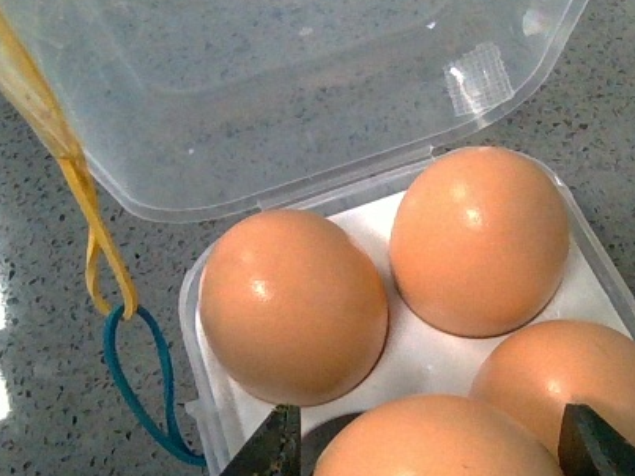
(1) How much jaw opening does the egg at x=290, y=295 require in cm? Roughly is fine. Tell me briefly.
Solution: Just about 4 cm.
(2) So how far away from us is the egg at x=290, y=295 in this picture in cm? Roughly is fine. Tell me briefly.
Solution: 13 cm from the camera.
